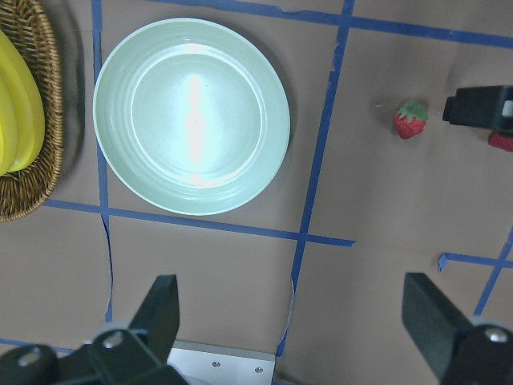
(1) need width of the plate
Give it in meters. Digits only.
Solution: 0.194
